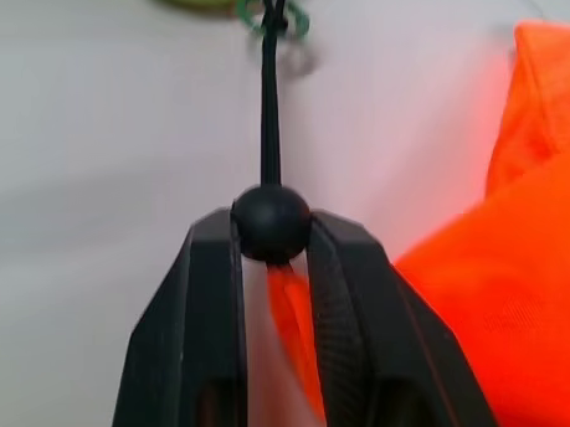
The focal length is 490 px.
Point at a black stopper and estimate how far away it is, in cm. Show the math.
Position in the image: (270, 212)
Opposite edges: (271, 185), (271, 263)
Span in the image = 263 − 185 = 78 px
Real span ≈ 1.6 cm
Distance = focal length × real span ÷ span in the image = 490 × 1.6 ÷ 78 = 10.1 cm
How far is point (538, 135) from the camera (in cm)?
15.1
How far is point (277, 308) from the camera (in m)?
0.109
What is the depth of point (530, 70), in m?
0.162
